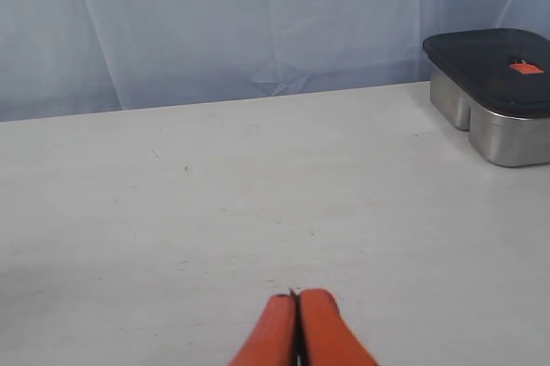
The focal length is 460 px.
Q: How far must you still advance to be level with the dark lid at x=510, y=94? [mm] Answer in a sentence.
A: The remaining forward travel before the fingers are even with the dark lid at x=510, y=94 is 355 mm.
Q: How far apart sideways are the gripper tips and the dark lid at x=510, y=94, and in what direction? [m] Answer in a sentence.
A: Measured sideways from the fingers, the position of the dark lid at x=510, y=94 is 0.211 m to the right.
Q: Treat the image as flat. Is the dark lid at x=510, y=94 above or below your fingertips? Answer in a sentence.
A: The dark lid at x=510, y=94 appears above the fingertips in the image.
